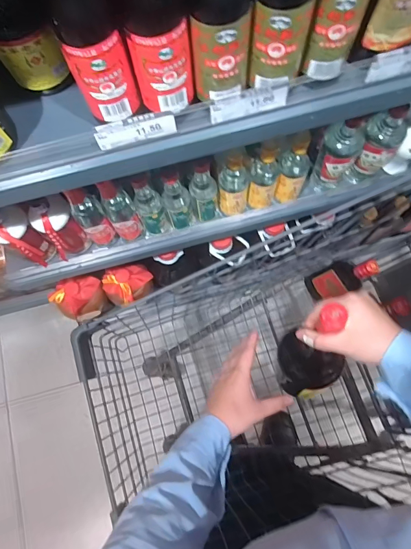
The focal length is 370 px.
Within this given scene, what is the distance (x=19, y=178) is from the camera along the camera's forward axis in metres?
0.522

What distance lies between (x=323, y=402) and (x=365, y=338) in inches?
18.06

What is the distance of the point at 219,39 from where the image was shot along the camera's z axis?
15.07 inches

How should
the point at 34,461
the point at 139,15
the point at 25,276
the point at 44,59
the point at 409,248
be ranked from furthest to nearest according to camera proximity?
1. the point at 34,461
2. the point at 25,276
3. the point at 409,248
4. the point at 44,59
5. the point at 139,15

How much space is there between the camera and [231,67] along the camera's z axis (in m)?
0.419

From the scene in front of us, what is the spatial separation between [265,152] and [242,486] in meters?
0.615

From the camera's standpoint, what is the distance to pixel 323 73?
469mm

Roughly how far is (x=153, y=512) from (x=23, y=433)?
100.9 cm

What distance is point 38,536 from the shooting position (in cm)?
112.0

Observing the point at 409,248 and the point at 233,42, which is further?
the point at 409,248

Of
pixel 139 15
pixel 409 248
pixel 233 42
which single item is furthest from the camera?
pixel 409 248

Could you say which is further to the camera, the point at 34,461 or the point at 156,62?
the point at 34,461

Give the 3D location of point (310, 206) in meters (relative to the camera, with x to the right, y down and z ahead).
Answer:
(0.233, -0.151, 0.824)

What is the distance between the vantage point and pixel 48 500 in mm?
1146

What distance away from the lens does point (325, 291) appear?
0.801m

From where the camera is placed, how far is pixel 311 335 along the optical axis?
431mm

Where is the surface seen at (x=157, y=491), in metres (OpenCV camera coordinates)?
(-0.049, 0.221, 0.379)

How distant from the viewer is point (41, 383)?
1.227m

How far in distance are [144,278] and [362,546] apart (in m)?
0.852

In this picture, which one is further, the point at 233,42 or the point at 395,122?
the point at 395,122

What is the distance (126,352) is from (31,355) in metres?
0.620

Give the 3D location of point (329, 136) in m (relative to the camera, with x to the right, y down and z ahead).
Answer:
(0.227, -0.252, 0.680)

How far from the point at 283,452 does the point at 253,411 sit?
0.372m
